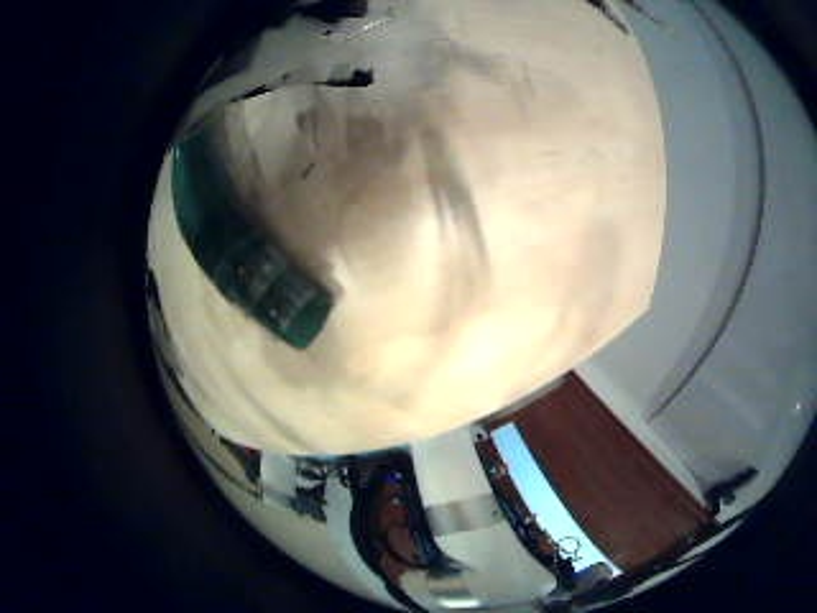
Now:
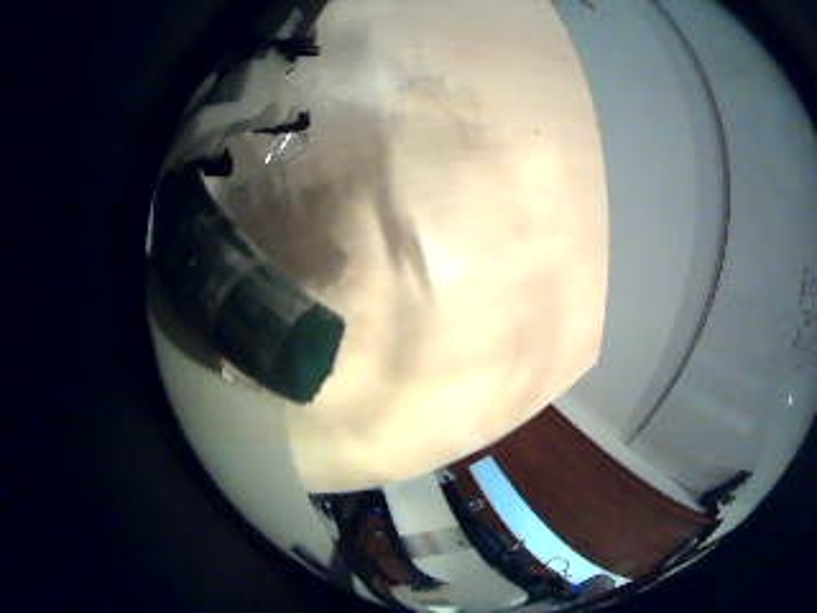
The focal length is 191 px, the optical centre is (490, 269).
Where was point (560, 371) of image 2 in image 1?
[620, 307]
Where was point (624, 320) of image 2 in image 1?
[661, 287]
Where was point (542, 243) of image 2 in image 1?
[618, 143]
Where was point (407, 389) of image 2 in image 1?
[472, 291]
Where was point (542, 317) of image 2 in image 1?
[616, 228]
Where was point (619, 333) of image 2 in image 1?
[654, 301]
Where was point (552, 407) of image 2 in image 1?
[576, 376]
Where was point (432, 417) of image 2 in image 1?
[492, 340]
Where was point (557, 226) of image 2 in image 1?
[629, 132]
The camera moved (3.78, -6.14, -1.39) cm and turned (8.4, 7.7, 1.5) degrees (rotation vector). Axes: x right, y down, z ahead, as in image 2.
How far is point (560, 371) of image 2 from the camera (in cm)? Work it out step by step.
In image 1: (620, 307)
Lens distortion: too large to triangulate
Depth ≈ 22.3 cm
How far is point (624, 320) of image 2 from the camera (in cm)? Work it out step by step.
In image 1: (661, 287)
Lens distortion: too large to triangulate
Depth ≈ 66.4 cm
